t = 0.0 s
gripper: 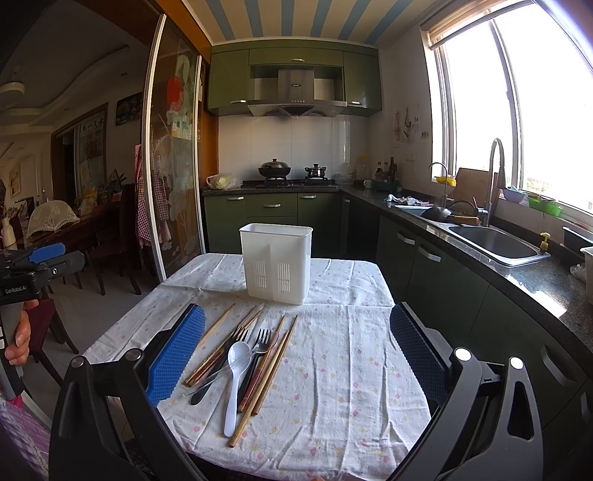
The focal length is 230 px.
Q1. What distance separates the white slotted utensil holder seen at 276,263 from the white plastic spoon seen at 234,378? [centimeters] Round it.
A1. 24

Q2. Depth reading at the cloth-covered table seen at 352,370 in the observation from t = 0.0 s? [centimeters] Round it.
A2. 31

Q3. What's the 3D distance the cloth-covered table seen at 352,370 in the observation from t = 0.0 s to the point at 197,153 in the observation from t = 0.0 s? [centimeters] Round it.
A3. 212

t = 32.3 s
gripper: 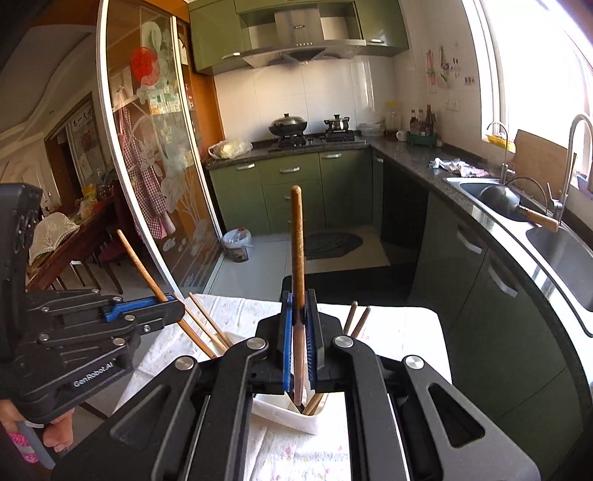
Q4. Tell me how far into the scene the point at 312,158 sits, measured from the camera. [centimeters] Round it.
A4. 162

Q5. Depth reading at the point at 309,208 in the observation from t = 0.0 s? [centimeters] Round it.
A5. 208

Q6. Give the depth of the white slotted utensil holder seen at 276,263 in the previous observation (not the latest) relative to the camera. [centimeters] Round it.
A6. 46

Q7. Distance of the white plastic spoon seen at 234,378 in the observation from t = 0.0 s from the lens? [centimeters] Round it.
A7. 29

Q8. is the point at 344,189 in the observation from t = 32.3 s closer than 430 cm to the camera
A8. Yep.

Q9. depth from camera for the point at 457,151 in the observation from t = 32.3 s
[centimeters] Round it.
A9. 117

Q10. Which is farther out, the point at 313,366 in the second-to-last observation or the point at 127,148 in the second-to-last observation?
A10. point at 127,148 in the second-to-last observation

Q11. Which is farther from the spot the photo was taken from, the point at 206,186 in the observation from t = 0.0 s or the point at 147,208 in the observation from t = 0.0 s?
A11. point at 206,186 in the observation from t = 0.0 s

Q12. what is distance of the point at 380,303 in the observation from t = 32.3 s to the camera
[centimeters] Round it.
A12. 130

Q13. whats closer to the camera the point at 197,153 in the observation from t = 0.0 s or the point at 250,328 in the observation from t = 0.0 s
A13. point at 250,328 in the observation from t = 0.0 s

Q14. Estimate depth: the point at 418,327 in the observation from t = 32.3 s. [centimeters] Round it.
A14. 38

